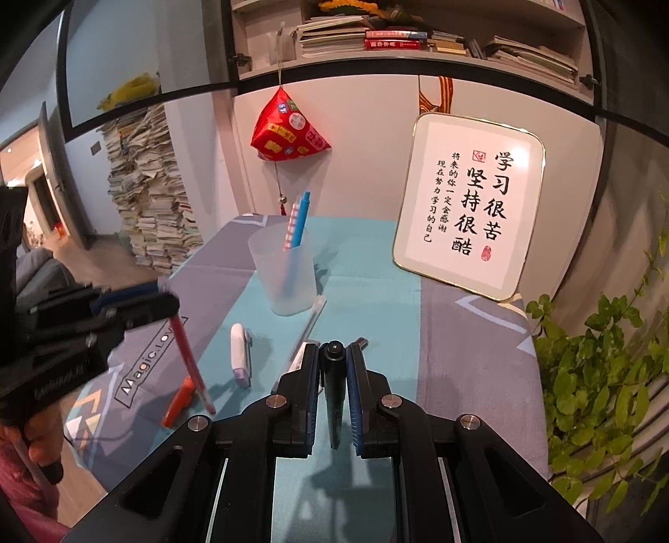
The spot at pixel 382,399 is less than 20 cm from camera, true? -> yes
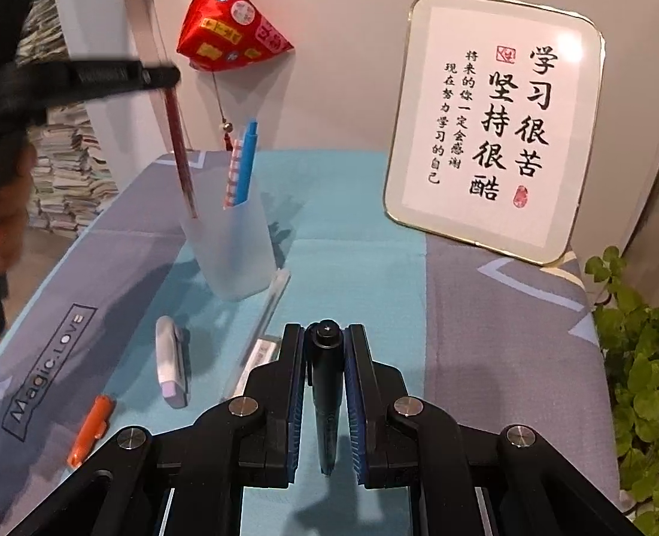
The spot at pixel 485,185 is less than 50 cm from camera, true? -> yes
